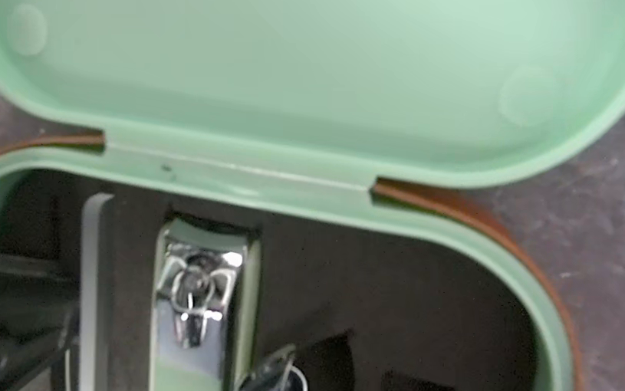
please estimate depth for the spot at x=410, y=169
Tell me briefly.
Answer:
Maybe 88 mm.
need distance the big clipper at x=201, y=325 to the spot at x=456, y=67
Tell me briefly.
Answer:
Looks like 61 mm.
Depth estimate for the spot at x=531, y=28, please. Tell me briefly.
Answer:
Close to 86 mm.
